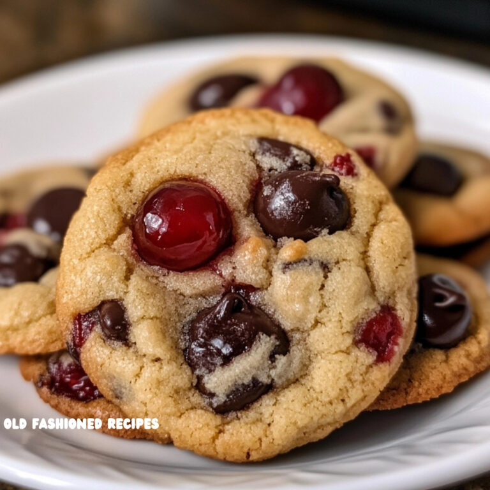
please estimate depth for the maraschino cherry cookie at (x=238, y=282)
Roughly is fine. Say it as you would aloud.
Answer:
eight inches
How far away from the viewer does the melted chocolate chunk at (x=229, y=344) sit? Roughly is fine. Say it as you would aloud.
Answer:
seven inches
What depth would a depth sensor at the camera report for the red cherry half at (x=181, y=225)? Roughly is fine. Say it as you would aloud.
Answer:
eight inches
For this image, determine the depth of pixel (x=202, y=222). Roughly is fine. Say it as you would aloud.
Answer:
eight inches
Range to pixel (x=448, y=349)? Roughly is fine. Say it as you would aloud.
Answer:
eight inches
